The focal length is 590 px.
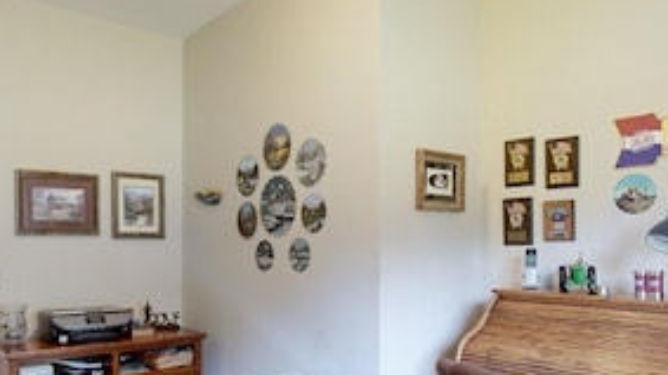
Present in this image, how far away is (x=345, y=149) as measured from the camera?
8.79ft

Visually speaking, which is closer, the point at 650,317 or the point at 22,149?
the point at 650,317

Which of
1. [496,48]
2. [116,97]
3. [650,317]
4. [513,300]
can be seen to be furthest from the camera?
[116,97]

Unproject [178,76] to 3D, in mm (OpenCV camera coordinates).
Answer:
(-1036, -713, 3931)

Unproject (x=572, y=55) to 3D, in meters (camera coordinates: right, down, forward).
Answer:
(1.03, -0.56, 2.67)

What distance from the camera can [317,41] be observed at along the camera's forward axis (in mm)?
2894

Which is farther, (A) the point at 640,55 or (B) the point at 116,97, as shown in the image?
(B) the point at 116,97

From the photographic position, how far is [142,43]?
3.79 meters

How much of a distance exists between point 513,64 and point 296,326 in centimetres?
164

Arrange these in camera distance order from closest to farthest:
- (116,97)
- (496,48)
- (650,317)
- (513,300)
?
(650,317)
(513,300)
(496,48)
(116,97)

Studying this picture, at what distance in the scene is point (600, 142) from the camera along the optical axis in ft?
8.34

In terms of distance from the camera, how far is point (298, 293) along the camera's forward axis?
114 inches

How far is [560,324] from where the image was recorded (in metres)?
2.21

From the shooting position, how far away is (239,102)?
11.1 feet

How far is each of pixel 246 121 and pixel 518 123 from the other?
1443 mm

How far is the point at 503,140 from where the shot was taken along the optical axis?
9.47ft

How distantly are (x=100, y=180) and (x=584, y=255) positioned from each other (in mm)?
2693

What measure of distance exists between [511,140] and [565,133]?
0.26 metres

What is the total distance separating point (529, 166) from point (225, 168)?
1.70m

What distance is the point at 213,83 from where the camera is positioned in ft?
11.9

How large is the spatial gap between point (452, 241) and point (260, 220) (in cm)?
104

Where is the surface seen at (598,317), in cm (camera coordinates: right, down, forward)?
(95, 48, 213)

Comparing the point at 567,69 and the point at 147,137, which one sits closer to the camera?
the point at 567,69
